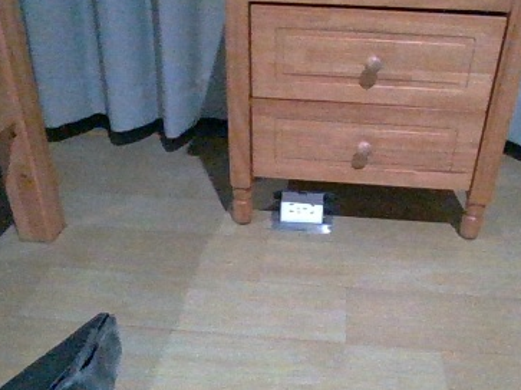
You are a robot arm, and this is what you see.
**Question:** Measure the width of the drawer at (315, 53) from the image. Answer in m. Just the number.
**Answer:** 0.140

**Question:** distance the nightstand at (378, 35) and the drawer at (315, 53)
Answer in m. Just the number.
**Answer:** 0.098

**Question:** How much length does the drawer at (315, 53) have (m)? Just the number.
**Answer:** 0.369

